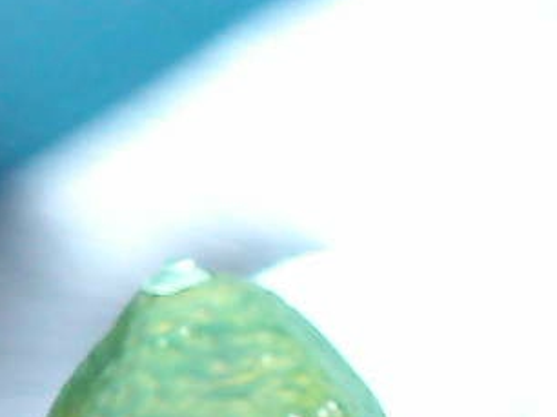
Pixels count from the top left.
true distance pixel (315, 210) to pixel (372, 30) (cm)	9
estimated depth of pixel (35, 284) (cm)	27
line length pixel (359, 135) to pixel (35, 284) (cm)	14
camera depth of pixel (8, 250) (cm)	27
